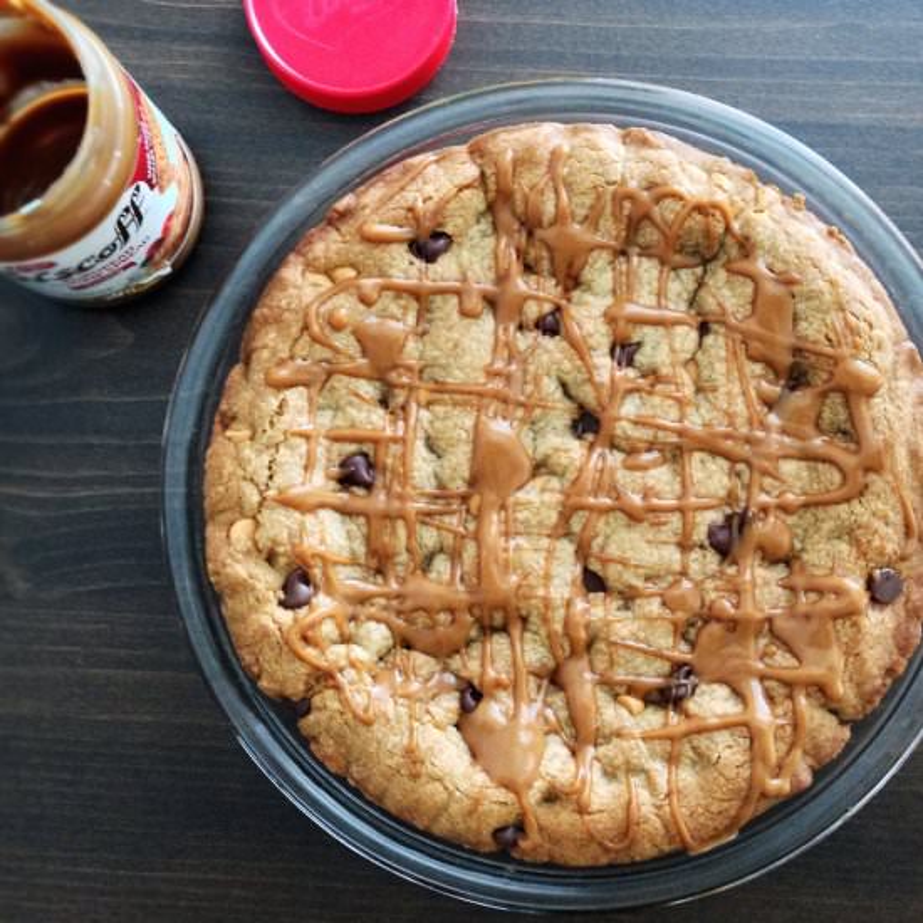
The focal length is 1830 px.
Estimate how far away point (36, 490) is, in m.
0.568
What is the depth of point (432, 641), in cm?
50.5
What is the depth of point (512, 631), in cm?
50.5
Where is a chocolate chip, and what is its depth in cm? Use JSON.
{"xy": [675, 687], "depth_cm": 50.0}
